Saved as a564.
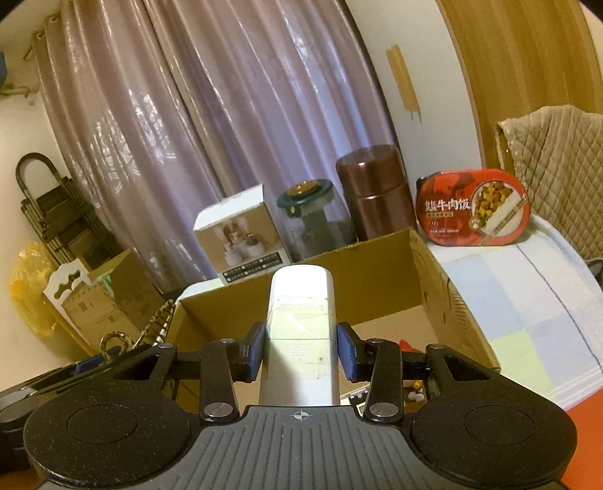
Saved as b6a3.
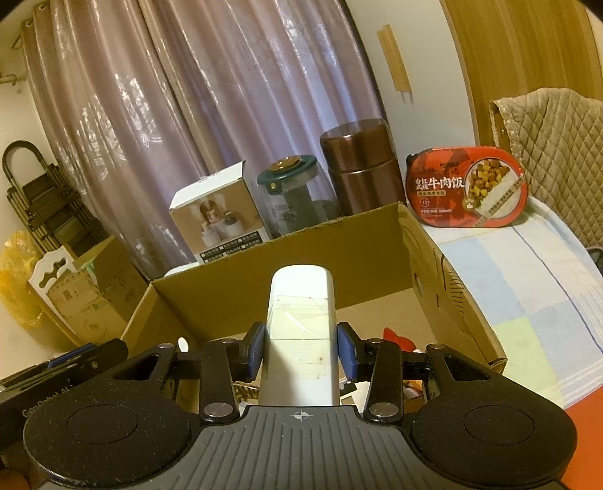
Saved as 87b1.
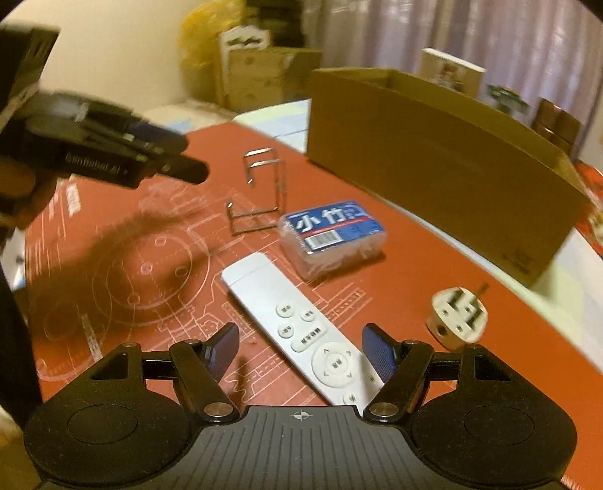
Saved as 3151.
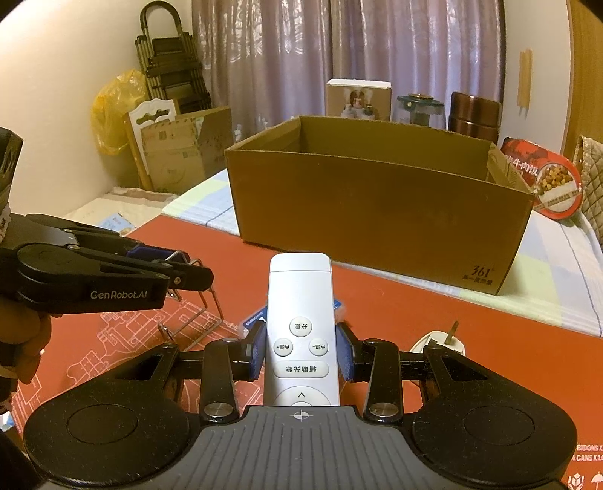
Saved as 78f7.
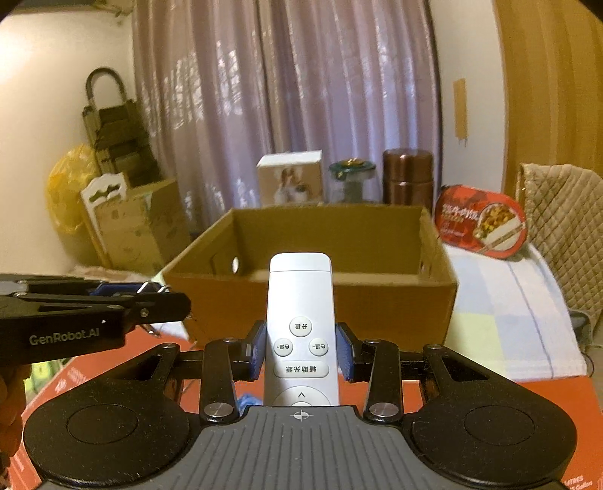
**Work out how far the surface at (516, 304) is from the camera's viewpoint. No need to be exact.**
About 36 centimetres from the camera.

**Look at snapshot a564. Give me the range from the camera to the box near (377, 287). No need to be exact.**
Its depth is about 36 centimetres.

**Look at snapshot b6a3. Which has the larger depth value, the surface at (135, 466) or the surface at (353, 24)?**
The surface at (353, 24), I'd say.

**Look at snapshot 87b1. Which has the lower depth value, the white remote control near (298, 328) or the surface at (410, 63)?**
The white remote control near (298, 328), it seems.

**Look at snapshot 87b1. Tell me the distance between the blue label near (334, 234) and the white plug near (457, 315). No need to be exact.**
Roughly 12 centimetres.

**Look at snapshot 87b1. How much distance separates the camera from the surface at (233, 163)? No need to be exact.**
Looks like 35 centimetres.

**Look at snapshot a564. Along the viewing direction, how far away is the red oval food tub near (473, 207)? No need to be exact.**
That's 40 centimetres.

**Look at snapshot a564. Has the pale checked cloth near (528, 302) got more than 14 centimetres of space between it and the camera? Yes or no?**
Yes

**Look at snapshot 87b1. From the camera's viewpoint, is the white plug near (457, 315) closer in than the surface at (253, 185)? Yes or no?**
Yes

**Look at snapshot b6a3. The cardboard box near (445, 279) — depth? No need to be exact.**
The cardboard box near (445, 279) sits about 19 centimetres away.

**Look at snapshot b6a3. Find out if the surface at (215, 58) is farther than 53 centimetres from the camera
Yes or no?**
Yes

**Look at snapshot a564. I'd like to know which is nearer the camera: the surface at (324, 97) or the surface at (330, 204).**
The closer one is the surface at (330, 204).

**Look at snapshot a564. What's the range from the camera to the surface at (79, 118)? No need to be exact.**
115 centimetres from the camera.

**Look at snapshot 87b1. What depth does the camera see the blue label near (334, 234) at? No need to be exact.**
Somewhere near 22 centimetres.

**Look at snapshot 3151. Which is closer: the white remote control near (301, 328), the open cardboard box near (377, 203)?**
The white remote control is closer.

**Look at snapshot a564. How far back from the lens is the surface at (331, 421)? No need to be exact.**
Maybe 6 centimetres.

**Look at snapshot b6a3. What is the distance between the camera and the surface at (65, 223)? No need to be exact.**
The camera is 129 centimetres from the surface at (65, 223).

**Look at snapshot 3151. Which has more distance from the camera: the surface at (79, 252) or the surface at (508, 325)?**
The surface at (508, 325) is more distant.

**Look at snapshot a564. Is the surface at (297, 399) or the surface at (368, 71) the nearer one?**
Pretty sure it's the surface at (297, 399).

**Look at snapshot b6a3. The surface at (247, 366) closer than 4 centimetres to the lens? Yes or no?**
No

